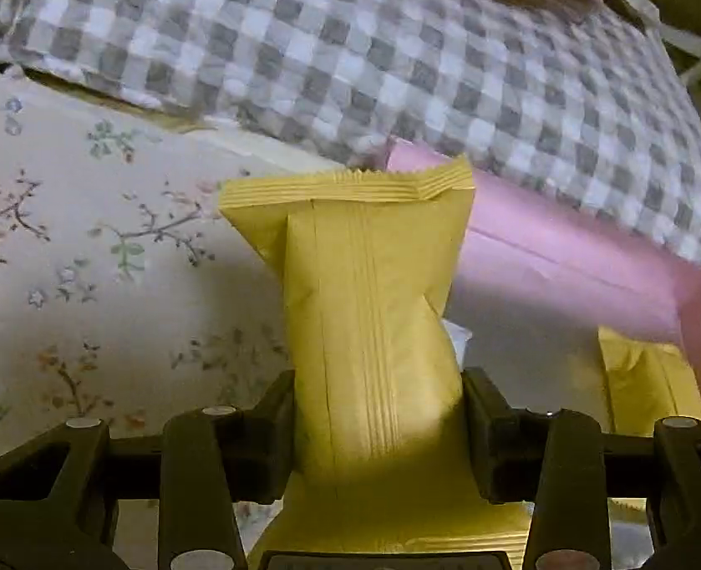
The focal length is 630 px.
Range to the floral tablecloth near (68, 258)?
26.8 cm
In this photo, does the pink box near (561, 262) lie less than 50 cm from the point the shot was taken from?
yes
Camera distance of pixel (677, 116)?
44.3 cm
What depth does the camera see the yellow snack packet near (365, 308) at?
13.8 cm
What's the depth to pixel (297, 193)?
15.0 cm
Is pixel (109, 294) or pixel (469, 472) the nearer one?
pixel (469, 472)
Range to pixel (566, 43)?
42.6 cm
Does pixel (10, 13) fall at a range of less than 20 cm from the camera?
no
